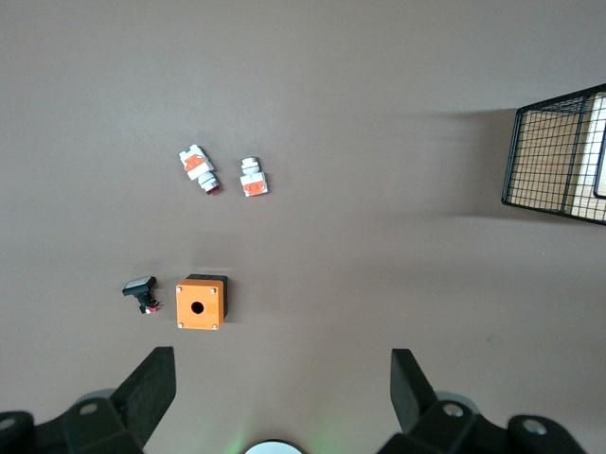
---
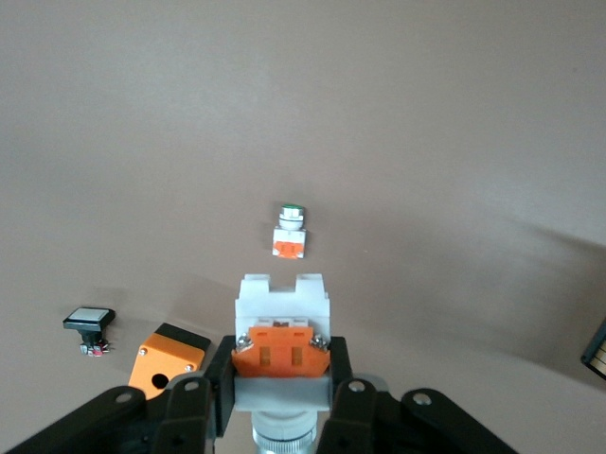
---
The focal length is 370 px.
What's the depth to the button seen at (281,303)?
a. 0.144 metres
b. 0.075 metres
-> a. 0.144 metres
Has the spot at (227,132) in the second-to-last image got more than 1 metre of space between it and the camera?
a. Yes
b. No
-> b. No
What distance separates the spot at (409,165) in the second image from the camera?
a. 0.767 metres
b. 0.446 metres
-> b. 0.446 metres
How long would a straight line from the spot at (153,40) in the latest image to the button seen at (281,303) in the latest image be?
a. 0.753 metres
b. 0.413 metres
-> b. 0.413 metres
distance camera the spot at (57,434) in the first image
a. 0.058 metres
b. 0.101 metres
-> b. 0.101 metres
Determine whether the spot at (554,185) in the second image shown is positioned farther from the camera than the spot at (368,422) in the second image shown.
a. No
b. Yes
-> b. Yes
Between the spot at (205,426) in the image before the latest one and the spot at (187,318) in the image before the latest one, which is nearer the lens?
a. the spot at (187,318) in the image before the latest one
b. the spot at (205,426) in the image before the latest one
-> a. the spot at (187,318) in the image before the latest one
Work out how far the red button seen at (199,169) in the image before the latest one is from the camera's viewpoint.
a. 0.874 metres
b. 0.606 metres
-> b. 0.606 metres
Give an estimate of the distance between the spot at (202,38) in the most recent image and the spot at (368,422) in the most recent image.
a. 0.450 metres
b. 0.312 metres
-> a. 0.450 metres
